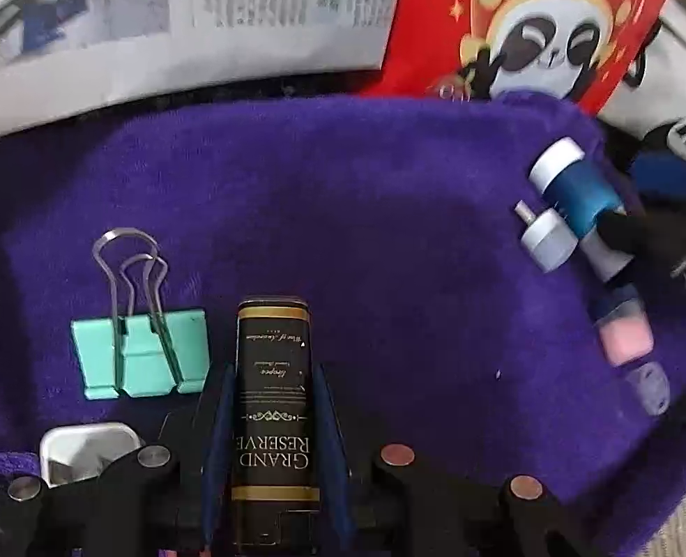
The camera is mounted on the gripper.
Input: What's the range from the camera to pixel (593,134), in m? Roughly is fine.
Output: 0.22 meters
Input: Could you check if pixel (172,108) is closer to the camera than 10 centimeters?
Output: No
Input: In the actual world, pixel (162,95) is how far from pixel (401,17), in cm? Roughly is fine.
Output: 11 centimeters
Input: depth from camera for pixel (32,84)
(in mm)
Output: 94 millimeters
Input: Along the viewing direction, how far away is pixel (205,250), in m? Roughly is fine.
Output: 0.15 meters
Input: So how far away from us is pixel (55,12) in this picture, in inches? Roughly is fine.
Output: 3 inches
